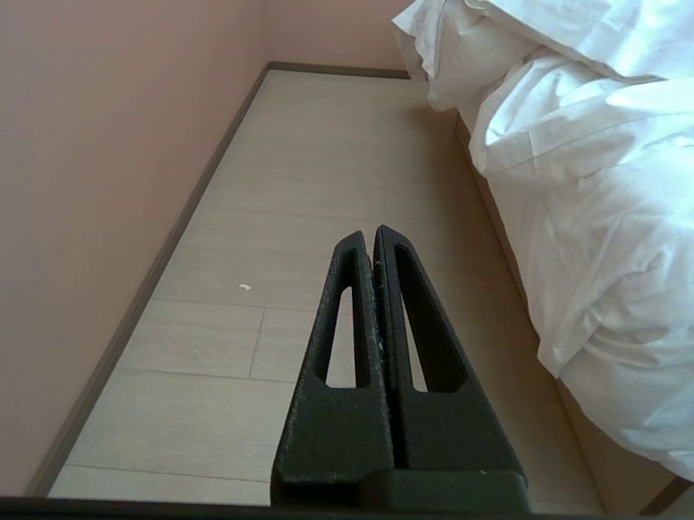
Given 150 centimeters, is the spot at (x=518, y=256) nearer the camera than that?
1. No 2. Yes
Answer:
2.
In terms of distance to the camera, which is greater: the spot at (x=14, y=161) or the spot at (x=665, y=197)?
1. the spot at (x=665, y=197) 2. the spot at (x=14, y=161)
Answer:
2.
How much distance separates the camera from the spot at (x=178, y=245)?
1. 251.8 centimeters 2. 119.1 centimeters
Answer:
2.
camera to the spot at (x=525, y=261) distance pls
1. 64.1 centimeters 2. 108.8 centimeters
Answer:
1.
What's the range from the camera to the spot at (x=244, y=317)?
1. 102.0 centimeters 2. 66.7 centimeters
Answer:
1.
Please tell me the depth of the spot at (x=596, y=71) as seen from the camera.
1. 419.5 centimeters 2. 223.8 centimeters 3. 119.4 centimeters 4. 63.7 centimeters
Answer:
4.
